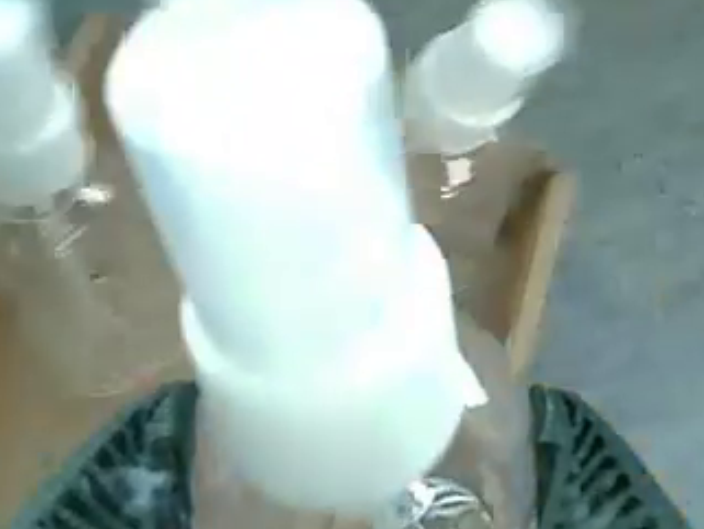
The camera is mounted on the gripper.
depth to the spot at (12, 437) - 0.29 m
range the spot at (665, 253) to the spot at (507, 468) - 0.22 m
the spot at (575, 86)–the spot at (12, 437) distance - 0.21 m
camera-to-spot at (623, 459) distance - 0.11 m
